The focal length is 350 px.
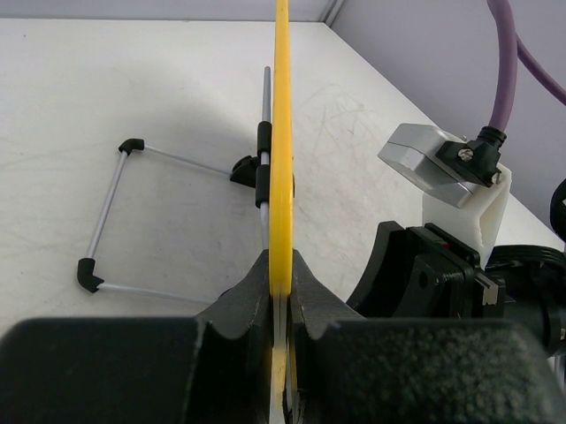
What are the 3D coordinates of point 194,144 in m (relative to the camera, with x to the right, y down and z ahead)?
(-0.098, -0.079, 0.374)

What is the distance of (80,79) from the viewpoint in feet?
1.164

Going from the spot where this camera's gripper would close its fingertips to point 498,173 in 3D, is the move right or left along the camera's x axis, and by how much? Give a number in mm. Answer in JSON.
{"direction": "right", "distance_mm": 96}

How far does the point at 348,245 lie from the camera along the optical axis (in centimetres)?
39.1

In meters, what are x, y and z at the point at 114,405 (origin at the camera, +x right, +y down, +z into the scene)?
(-0.014, 0.016, 0.029)

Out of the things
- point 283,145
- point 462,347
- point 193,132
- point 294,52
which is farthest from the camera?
point 294,52

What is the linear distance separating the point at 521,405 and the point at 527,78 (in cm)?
81.6

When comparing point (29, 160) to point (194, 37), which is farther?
point (194, 37)

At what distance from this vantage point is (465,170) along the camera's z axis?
0.151 metres

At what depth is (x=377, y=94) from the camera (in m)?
0.699

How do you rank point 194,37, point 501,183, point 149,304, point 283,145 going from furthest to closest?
point 194,37 → point 149,304 → point 501,183 → point 283,145

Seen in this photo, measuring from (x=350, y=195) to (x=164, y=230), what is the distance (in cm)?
24.7

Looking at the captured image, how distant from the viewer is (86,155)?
30.4 cm

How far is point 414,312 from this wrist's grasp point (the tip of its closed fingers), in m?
0.069

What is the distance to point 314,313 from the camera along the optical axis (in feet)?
0.266

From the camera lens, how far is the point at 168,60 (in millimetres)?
442

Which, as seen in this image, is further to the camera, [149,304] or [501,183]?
[149,304]

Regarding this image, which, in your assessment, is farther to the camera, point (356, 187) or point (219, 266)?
point (356, 187)

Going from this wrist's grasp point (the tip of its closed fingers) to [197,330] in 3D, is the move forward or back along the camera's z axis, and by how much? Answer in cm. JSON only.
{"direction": "back", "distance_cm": 11.4}

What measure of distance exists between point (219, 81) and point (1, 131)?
26.1 centimetres

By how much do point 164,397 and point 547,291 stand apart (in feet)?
0.687

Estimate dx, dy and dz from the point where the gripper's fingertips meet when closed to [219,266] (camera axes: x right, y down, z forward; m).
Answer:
(-0.055, 0.025, 0.150)

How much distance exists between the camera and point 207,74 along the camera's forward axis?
1.521 ft

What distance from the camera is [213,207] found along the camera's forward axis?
13.20 inches

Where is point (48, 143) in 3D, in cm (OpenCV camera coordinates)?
(-20.4, -6.4, 29.5)

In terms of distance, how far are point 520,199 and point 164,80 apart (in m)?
0.736

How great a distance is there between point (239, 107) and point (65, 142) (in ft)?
0.710
